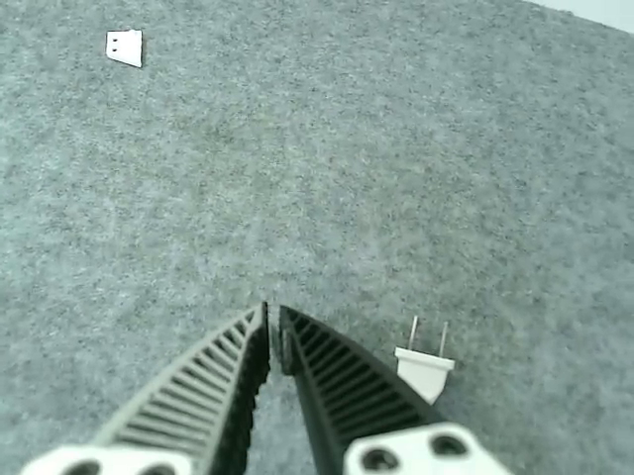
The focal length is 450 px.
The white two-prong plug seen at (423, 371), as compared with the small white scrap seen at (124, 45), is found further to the right in the image.
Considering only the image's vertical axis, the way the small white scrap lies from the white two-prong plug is up.
